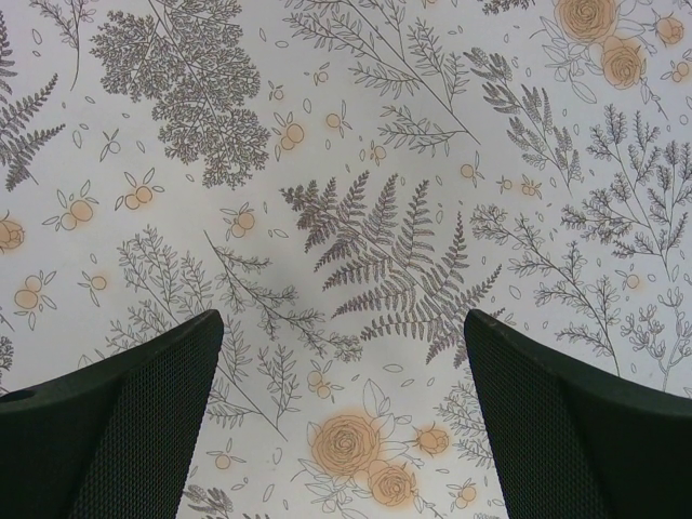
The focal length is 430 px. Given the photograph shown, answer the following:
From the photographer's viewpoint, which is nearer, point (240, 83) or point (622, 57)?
point (240, 83)

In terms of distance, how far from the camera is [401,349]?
26.7 cm

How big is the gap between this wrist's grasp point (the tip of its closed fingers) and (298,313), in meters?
0.115

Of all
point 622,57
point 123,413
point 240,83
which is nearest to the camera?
point 123,413

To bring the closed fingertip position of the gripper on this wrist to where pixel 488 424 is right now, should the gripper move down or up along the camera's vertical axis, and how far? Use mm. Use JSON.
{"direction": "down", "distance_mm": 28}

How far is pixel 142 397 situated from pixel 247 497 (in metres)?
0.210

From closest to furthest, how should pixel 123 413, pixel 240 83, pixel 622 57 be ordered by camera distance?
pixel 123 413
pixel 240 83
pixel 622 57

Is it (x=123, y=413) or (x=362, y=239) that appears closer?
(x=123, y=413)

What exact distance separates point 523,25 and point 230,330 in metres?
0.261

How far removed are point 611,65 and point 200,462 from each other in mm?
360

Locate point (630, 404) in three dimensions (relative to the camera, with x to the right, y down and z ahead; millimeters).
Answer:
(47, 23, 69)

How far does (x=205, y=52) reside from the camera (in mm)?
245

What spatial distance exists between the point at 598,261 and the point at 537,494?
0.226 meters

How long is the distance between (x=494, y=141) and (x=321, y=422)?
20.7 cm

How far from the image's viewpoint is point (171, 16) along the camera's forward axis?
0.795 feet

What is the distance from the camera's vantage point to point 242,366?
0.259 meters

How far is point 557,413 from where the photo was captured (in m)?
0.084

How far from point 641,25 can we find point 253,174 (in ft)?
0.865

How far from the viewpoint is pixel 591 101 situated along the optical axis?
268mm

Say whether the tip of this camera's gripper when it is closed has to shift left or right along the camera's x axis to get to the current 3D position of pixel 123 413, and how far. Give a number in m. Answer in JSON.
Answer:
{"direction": "left", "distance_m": 0.043}

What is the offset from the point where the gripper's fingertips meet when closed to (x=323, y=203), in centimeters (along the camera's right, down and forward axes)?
(-1.2, -5.6, 10.8)

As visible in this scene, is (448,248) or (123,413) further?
(448,248)

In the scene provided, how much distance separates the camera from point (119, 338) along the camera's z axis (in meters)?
0.251

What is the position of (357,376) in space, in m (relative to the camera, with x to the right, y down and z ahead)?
(0.007, 0.070, 0.266)

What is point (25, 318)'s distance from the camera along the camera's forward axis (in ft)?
0.806

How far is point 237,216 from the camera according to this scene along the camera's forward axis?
25.3cm

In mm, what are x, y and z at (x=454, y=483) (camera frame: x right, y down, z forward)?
(71, 144, 277)
